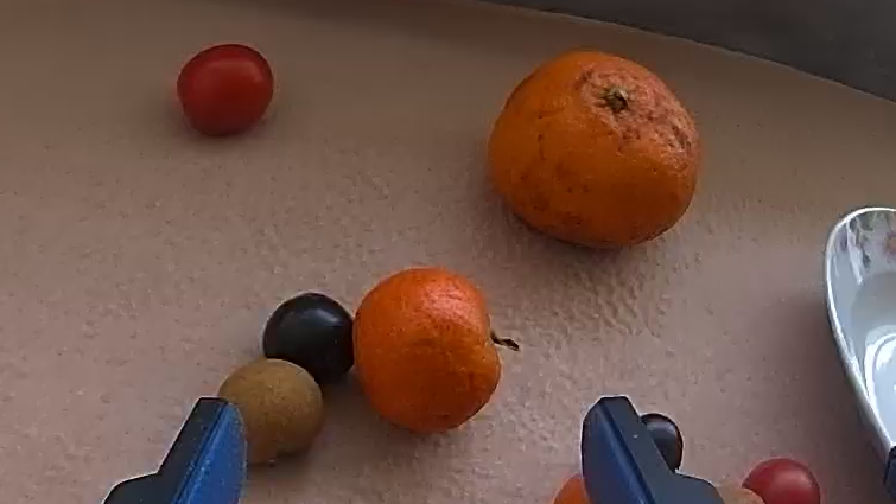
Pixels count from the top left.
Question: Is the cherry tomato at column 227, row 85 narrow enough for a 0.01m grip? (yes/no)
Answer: no

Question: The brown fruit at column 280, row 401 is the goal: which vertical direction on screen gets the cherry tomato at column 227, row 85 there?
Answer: down

